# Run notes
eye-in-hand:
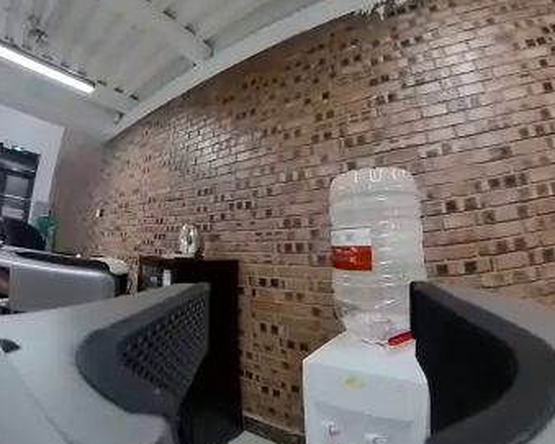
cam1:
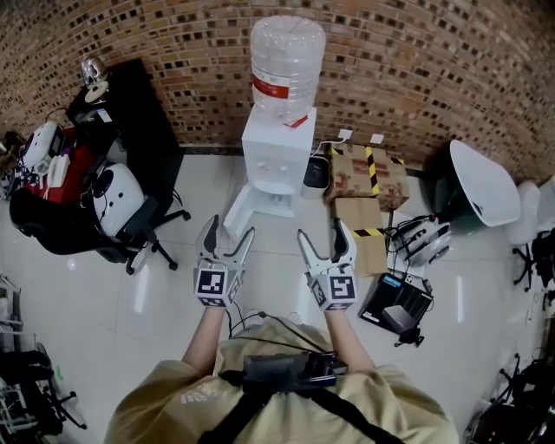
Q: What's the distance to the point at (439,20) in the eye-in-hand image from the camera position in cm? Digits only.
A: 79
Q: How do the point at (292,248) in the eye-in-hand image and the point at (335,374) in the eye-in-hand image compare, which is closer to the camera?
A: point at (335,374) in the eye-in-hand image
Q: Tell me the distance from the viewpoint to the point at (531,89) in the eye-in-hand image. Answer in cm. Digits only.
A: 59
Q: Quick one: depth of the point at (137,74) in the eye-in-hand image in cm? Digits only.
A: 234
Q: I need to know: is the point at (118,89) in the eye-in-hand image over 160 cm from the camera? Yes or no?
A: Yes.
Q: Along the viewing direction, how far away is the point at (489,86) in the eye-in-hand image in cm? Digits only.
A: 70
